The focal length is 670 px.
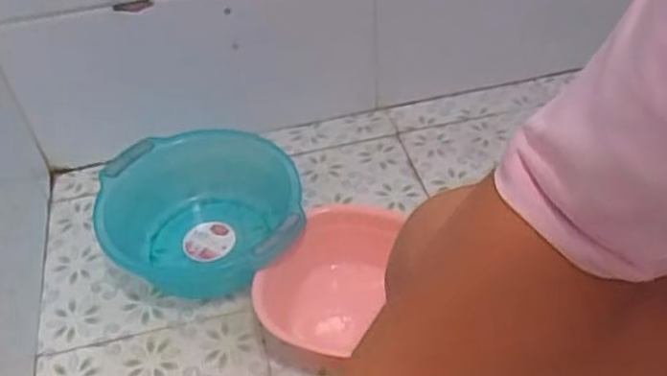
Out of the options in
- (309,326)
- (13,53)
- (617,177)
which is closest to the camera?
(617,177)

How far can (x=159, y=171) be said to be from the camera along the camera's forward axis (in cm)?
109.8

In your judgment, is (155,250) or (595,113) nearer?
(595,113)

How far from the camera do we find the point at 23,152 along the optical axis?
1.204 meters

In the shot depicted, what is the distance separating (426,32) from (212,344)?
25.85 inches

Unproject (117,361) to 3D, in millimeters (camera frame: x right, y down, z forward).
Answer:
(-298, 238, 916)

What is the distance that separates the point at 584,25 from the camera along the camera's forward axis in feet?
3.993

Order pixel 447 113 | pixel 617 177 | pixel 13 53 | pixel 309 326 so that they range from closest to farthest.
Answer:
pixel 617 177, pixel 309 326, pixel 13 53, pixel 447 113

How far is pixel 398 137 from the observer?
1225mm

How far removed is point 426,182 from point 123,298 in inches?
20.79

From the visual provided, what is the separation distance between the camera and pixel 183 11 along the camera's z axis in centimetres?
107.3

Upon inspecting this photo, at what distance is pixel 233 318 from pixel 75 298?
25.1 centimetres

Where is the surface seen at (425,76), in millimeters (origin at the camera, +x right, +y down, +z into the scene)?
(175, -213, 1268)

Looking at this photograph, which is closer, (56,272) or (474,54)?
(56,272)

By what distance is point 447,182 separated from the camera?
3.751 ft

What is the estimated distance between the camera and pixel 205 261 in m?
1.038

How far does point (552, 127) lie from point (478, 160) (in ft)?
2.893

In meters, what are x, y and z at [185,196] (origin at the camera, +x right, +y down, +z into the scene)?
(-0.251, 0.014, 1.128)

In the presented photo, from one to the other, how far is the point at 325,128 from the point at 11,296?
610mm

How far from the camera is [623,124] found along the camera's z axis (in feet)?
0.818

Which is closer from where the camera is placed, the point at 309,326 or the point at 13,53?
the point at 309,326

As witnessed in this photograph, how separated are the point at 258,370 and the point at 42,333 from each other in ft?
1.080

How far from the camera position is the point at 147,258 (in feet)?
3.404
